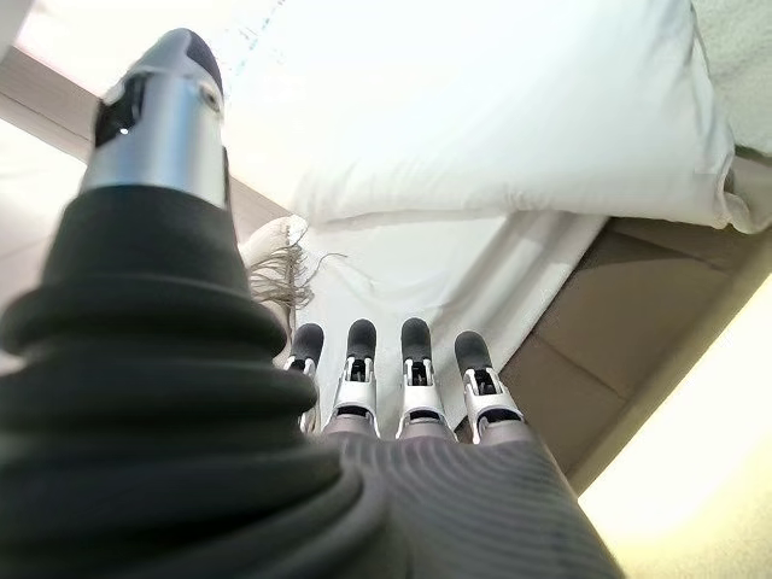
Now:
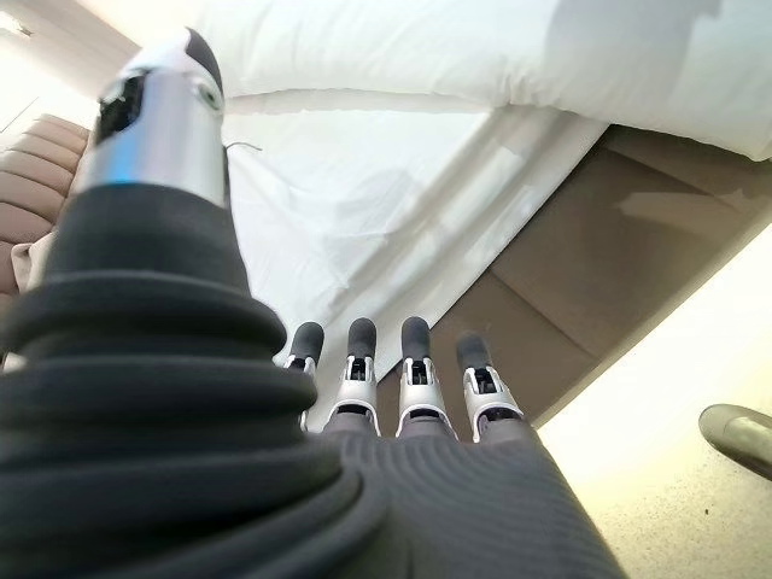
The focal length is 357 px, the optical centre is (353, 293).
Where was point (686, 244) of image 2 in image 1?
[688, 297]
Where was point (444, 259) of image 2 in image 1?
[491, 324]
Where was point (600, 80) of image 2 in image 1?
[575, 190]
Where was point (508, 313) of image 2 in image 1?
[552, 366]
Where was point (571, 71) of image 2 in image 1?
[553, 187]
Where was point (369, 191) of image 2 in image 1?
[427, 277]
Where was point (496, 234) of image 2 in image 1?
[532, 303]
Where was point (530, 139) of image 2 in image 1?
[543, 231]
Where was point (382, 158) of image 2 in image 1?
[436, 254]
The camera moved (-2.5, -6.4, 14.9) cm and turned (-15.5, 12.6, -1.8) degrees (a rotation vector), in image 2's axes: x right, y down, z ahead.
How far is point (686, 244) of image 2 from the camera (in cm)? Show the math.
Match in image 1: (688, 297)
Lens distortion: small
Corrected for the turn = (688, 297) rotated by (15.5, -12.6, 1.8) degrees = (572, 213)
Parallax in x = 572 - 686 = -114 px
Pixels from centre = 572 - 353 = 219 px
Depth = (focal length · move right - pixels from centre · move ahead) / parallax = (357 · (-2.5) - 219 · 14.9) / (-114) = (-892.5 - 3263.1) / (-114) = -4155.6 / (-114) = 36.5 cm
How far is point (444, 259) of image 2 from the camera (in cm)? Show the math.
Match in image 1: (491, 324)
Lens distortion: small
Corrected for the turn = (491, 324) rotated by (15.5, -12.6, 1.8) degrees = (408, 230)
Parallax in x = 408 - 444 = -36 px
Pixels from centre = 408 - 353 = 55 px
Depth = (focal length · move right - pixels from centre · move ahead) / parallax = (357 · (-2.5) - 55 · 14.9) / (-36) = (-892.5 - 819.5) / (-36) = -1712 / (-36) = 47.6 cm
